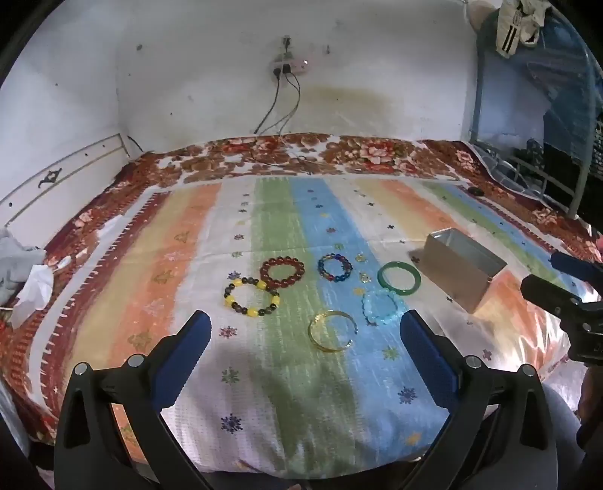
[request] Answer this for the image: the point at (x=148, y=199) closer to the camera than the point at (x=252, y=145)?
[reply] Yes
[request] I want to know how far the point at (x=320, y=215) is from the camera. Answer in centimeters. Reply in plain English.
[reply] The point at (x=320, y=215) sits 53.7 centimetres from the camera.
[request] For this image, determine the depth of the point at (x=351, y=290). Answer in centimeters. Reply in plain English.
[reply] The distance from the camera to the point at (x=351, y=290) comes out to 34.4 centimetres.
